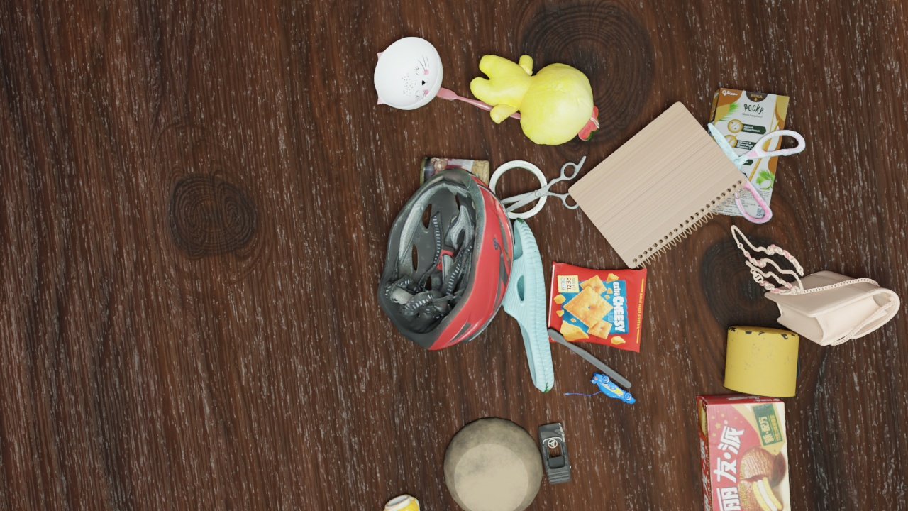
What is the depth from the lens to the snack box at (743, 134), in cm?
99.9
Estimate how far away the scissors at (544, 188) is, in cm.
102.4
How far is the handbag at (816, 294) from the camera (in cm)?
91.3
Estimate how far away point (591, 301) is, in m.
1.01
